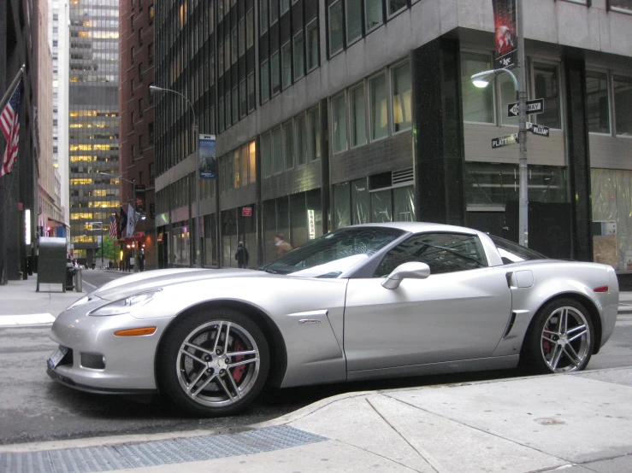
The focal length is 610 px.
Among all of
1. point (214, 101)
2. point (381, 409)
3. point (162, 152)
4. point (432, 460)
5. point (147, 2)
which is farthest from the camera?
point (147, 2)

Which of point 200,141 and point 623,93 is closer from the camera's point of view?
point 623,93

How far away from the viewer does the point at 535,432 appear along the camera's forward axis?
138 inches

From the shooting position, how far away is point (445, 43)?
17.5 m

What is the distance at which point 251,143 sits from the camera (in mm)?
32938

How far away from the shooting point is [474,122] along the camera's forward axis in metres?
18.1

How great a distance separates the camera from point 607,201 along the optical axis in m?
20.6

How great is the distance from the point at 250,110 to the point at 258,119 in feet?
5.14

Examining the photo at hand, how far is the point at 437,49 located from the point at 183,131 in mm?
33826

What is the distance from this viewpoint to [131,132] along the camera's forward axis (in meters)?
73.4

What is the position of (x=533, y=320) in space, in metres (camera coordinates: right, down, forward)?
(1.88, 0.73, 5.29)

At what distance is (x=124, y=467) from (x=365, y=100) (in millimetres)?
19240

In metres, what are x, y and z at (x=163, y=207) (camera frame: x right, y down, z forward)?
(-14.33, -2.78, 57.38)

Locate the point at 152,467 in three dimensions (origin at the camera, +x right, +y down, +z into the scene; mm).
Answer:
(-814, 1153, 3039)

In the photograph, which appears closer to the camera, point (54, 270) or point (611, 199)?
point (54, 270)

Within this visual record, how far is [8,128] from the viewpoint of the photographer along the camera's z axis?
19.2 meters

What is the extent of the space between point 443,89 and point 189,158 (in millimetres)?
30926

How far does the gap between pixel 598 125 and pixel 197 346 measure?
20.0 metres

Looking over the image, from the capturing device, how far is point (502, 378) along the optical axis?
521cm

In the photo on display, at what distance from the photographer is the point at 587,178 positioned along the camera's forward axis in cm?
1969

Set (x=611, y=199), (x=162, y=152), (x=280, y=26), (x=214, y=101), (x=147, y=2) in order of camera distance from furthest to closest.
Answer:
(x=147, y=2)
(x=162, y=152)
(x=214, y=101)
(x=280, y=26)
(x=611, y=199)

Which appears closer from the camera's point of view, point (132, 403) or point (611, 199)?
point (132, 403)

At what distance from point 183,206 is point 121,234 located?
1410 centimetres
